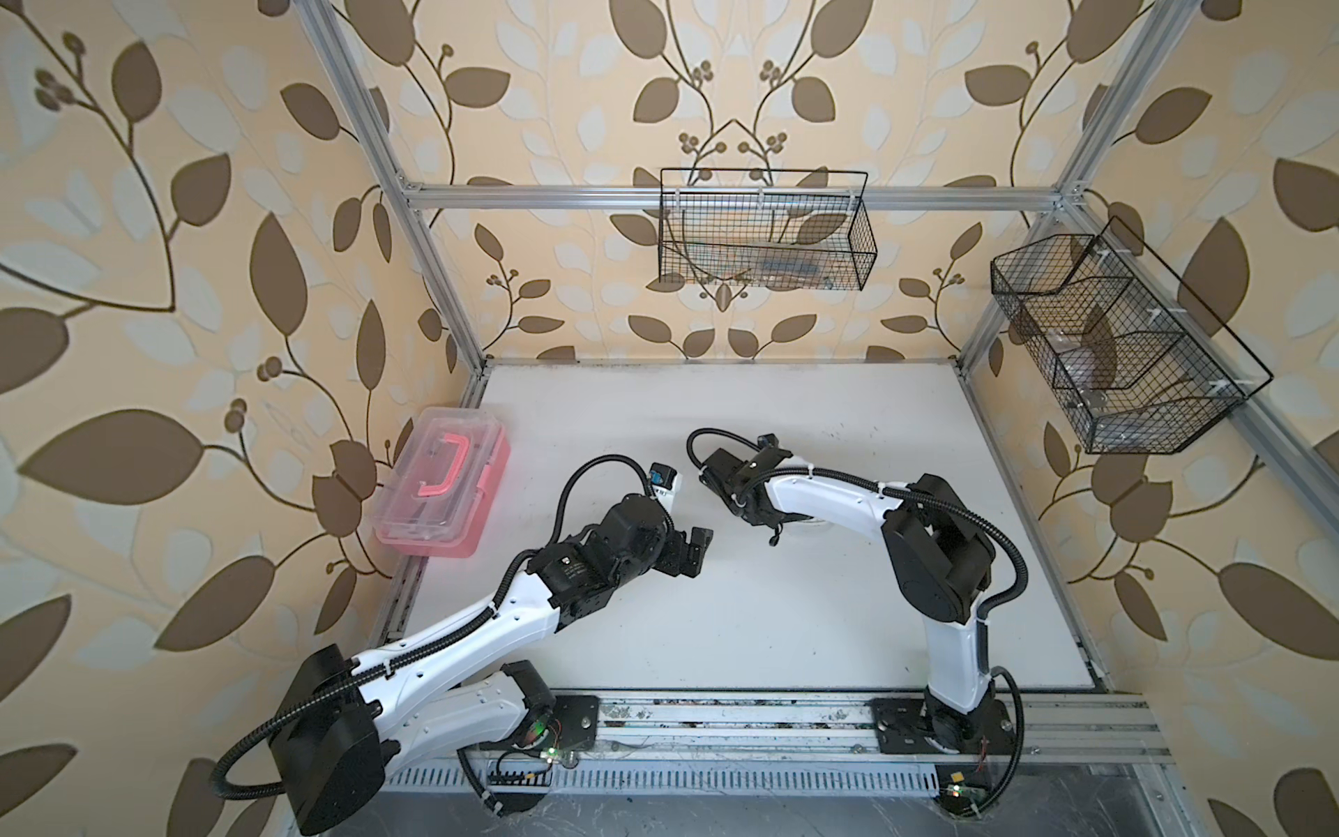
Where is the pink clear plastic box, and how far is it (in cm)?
(442, 498), 88.3 cm
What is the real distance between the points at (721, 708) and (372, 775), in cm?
48.3
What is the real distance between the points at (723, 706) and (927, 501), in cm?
46.2
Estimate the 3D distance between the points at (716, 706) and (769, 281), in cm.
68.4
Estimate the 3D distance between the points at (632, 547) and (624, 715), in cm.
33.6
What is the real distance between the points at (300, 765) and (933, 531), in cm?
63.5
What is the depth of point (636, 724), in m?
0.77
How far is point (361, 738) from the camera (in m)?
0.39
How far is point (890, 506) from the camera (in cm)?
53.4
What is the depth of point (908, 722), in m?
0.75
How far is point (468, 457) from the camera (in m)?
0.92
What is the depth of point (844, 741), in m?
0.74
